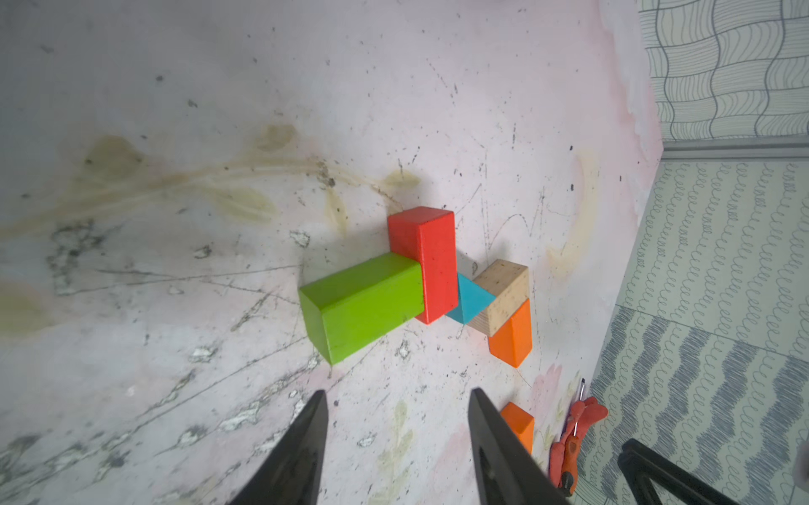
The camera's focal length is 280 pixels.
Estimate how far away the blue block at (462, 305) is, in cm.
18.2
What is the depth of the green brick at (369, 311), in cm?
14.4
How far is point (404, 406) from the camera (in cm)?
21.8
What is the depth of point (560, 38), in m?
0.26
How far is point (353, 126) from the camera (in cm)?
14.8
